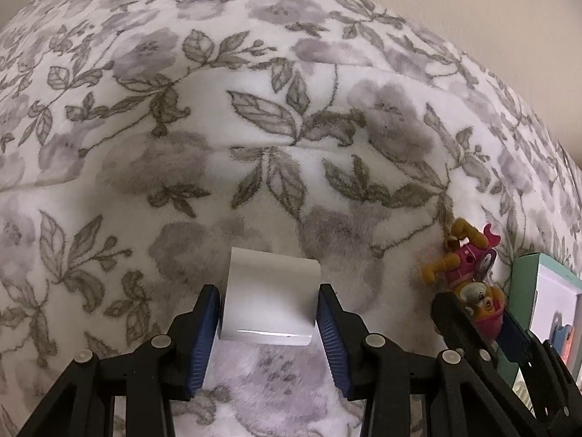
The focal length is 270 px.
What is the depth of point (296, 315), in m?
0.11
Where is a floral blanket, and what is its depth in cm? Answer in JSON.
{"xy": [136, 121], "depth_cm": 15.9}
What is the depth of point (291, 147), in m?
0.16
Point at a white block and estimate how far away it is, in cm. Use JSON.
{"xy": [271, 298], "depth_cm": 10.8}
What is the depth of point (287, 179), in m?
0.15
